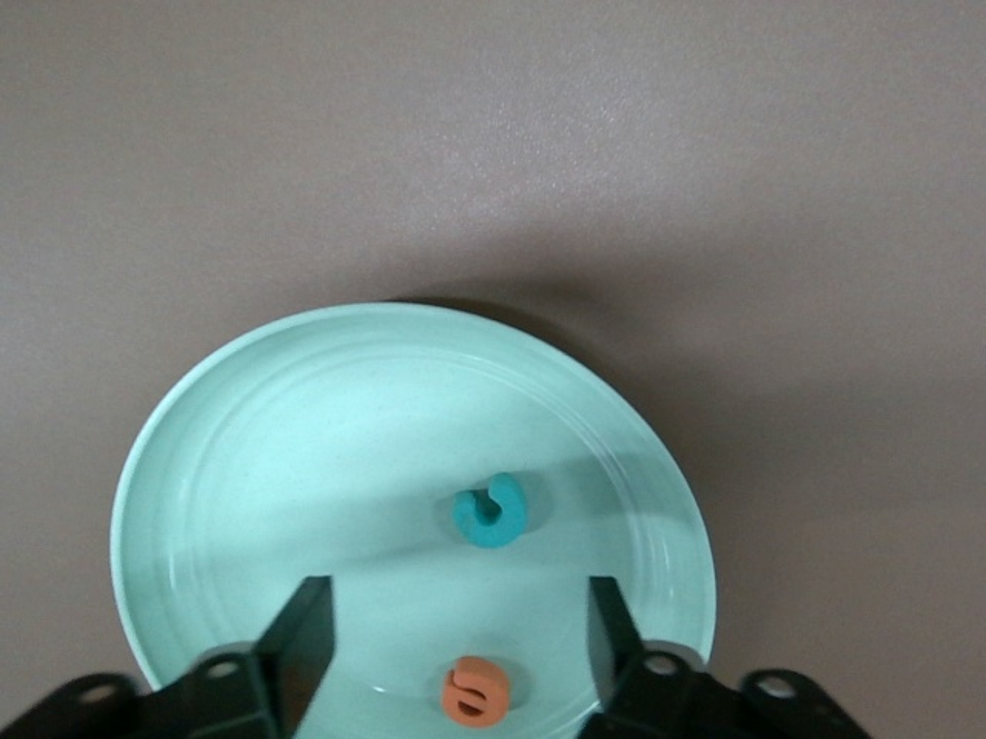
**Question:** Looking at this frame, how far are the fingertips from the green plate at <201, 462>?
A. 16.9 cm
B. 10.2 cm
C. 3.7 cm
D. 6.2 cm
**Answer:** B

